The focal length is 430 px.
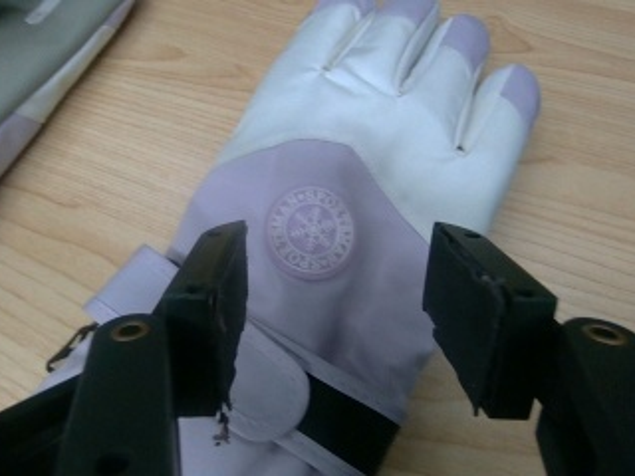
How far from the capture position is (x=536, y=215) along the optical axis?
18.1cm

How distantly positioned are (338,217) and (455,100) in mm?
70

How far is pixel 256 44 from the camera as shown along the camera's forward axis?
220mm

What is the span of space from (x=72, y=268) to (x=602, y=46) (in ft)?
0.878

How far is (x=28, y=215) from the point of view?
0.181 m

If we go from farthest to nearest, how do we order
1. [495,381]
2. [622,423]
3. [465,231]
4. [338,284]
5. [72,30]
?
[72,30]
[338,284]
[465,231]
[495,381]
[622,423]

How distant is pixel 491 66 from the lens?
0.701 feet

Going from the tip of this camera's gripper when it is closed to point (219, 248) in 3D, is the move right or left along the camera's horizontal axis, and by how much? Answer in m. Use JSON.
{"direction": "left", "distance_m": 0.023}

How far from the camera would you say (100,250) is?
17.5cm

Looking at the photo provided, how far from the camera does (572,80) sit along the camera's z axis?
0.689 ft

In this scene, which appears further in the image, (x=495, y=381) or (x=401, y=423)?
(x=401, y=423)

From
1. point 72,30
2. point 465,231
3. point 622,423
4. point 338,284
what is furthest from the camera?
point 72,30

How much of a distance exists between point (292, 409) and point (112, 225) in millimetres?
111

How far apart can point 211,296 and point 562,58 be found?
0.222 m

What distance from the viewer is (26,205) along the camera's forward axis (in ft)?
0.602

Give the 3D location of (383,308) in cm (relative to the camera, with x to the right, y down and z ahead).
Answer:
(2.1, 2.2, 13.7)

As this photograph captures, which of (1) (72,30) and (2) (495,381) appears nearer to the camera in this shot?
(2) (495,381)

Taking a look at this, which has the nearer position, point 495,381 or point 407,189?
point 495,381

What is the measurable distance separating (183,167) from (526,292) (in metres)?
0.157

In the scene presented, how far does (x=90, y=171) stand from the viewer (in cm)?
19.0

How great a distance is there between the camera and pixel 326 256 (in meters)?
0.144

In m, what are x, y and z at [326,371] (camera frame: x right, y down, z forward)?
(0.003, 0.042, 0.135)

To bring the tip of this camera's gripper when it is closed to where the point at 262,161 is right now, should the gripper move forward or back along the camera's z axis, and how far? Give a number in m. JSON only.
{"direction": "forward", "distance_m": 0.037}

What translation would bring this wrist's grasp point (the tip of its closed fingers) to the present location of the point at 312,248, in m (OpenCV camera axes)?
(-0.005, -0.003, 0.032)

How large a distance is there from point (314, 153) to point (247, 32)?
0.369 ft

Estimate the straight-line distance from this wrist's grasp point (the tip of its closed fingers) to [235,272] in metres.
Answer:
0.033

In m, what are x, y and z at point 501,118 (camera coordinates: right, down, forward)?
(0.069, -0.045, 0.166)
